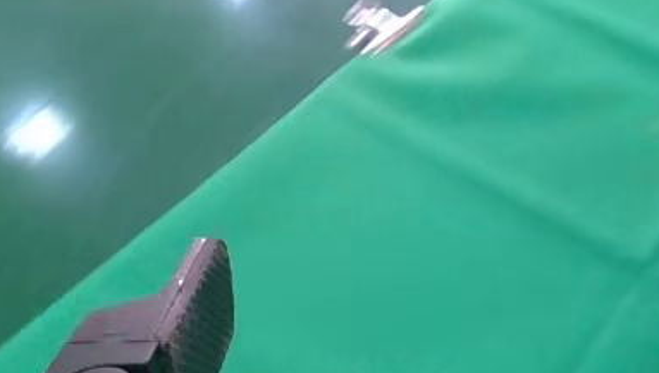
Operator: At what distance from the camera does the spot at [138, 153] appear in cm?
Robot: About 67.2 centimeters.
Operator: What's nearer the camera in this picture, the spot at [484, 19] or the spot at [265, 299]?
Robot: The spot at [265, 299].
Operator: For the spot at [560, 45] and the spot at [246, 160], which is farther from the camera?
Robot: The spot at [560, 45].
Operator: Now find how far the spot at [441, 169] is from the spot at [265, 299]. In cm, please.
Robot: About 18.5 centimeters.
